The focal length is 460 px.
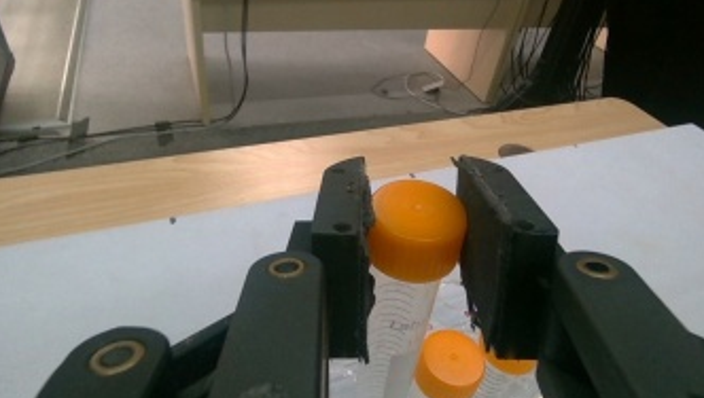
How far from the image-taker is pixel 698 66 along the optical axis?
1092 mm

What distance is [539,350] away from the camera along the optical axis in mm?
81

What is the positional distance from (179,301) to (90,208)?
0.14 metres

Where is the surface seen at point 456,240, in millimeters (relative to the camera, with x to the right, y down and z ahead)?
(22, 9, 98)

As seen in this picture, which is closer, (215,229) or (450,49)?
(215,229)

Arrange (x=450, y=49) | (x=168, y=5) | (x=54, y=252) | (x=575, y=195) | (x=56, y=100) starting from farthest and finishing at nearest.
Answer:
(x=168, y=5), (x=450, y=49), (x=56, y=100), (x=575, y=195), (x=54, y=252)

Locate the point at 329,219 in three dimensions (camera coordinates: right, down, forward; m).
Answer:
(-0.004, 0.004, 0.084)

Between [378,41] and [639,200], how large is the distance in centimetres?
209.8

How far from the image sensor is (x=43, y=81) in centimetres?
170.2

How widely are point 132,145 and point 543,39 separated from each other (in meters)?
1.52

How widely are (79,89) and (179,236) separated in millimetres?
1670

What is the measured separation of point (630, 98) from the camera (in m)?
1.31

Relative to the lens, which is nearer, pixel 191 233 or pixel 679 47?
pixel 191 233

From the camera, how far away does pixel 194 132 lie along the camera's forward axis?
5.128 feet

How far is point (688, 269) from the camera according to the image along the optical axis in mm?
356

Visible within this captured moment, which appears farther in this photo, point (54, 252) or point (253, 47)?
point (253, 47)

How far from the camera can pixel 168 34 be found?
2125 mm

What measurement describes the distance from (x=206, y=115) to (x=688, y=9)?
143.1cm

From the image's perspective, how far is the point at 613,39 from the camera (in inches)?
52.56

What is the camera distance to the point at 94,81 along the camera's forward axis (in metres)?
1.75

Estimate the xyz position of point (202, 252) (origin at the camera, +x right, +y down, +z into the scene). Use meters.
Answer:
(-0.102, 0.037, 0.316)

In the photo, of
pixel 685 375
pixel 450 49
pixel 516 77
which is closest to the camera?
pixel 685 375

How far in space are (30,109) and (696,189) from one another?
1836 millimetres
